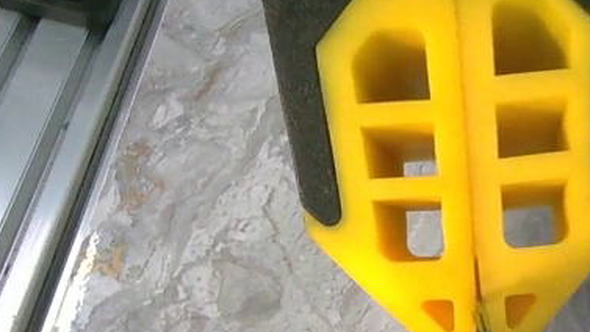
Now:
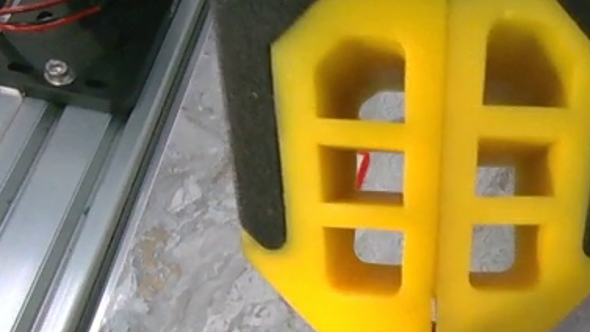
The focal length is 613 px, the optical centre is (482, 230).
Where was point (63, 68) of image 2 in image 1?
out of view
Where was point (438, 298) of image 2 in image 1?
moved
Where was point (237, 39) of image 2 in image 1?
moved
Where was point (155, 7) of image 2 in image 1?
out of view
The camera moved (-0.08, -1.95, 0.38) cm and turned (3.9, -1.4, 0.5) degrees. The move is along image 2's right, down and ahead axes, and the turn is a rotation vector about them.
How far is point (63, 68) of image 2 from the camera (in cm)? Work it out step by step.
Match in image 1: out of view, so can't triangulate
Estimated depth ≈ 31.3 cm
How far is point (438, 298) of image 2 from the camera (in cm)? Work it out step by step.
Match in image 1: it moved, so can't triangulate
Estimated depth ≈ 8.5 cm
